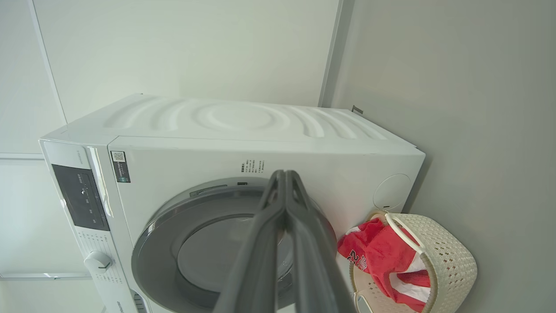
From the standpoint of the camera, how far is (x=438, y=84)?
0.508 meters

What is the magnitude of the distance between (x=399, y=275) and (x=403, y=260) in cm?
4.9

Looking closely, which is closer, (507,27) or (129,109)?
(507,27)

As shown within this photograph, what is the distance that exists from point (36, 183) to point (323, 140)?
3.781 feet

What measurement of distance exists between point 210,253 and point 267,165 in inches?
8.86

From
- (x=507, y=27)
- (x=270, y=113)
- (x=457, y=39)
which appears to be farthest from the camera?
(x=270, y=113)

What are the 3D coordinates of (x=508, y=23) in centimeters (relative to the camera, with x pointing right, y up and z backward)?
(40.9, 23.7, -36.5)

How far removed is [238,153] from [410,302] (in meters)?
0.436

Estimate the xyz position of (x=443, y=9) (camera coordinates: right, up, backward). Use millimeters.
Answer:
(389, 346, -498)

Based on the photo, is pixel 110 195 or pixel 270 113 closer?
pixel 110 195

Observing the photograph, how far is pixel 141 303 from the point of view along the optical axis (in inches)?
20.15

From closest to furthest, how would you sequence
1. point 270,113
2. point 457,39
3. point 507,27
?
point 507,27, point 457,39, point 270,113

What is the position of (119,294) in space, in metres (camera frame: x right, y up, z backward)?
(-0.373, -0.326, -0.495)

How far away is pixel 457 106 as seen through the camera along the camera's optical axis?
0.456 metres

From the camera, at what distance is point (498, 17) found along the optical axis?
15.00 inches

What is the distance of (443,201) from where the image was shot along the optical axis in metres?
0.476

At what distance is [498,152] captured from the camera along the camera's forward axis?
14.76 inches

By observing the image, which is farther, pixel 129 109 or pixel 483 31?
pixel 129 109

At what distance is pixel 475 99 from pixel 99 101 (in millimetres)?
1146

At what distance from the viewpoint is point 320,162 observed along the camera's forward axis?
447 mm

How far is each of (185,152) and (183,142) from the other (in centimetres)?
2.8

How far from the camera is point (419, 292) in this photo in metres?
0.412

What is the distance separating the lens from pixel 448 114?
47.8cm
